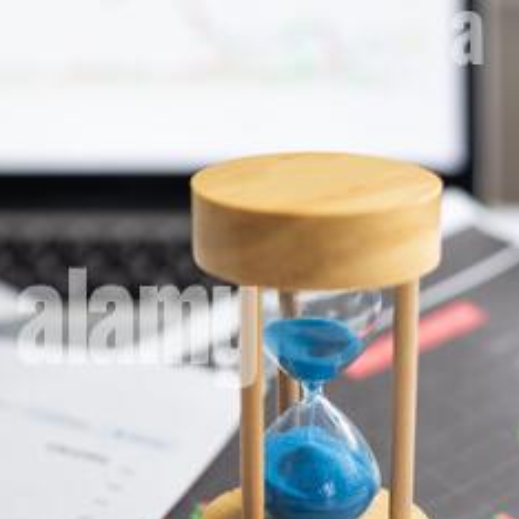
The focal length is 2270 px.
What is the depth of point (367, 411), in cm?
60.1
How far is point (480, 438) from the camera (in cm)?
58.3
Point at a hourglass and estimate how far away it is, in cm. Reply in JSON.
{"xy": [311, 451], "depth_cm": 50.3}
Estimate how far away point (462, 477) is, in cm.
56.1
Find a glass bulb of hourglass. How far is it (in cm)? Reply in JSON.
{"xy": [313, 426], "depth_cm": 50.9}
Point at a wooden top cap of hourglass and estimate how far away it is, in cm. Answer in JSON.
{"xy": [316, 220], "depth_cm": 46.6}
